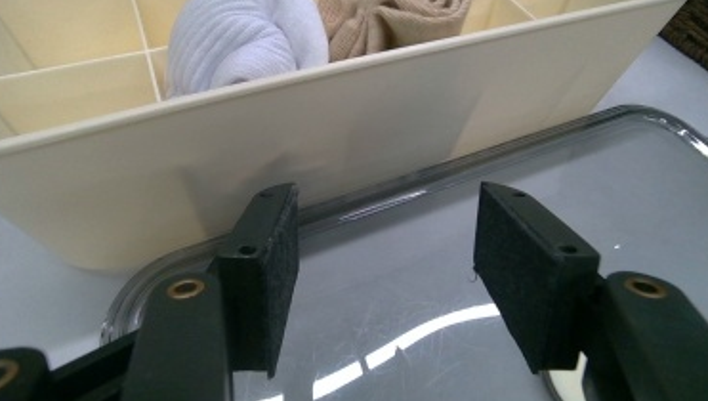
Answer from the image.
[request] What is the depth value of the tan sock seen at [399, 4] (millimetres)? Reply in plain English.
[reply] Depth: 140 mm.
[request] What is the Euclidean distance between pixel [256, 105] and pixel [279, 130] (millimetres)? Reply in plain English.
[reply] About 14 mm apart.
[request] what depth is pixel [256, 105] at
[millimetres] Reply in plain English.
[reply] Pixel [256, 105] sits about 116 mm away.
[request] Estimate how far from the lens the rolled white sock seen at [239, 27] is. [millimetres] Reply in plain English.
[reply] Approximately 145 mm.
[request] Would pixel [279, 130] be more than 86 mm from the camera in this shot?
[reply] yes
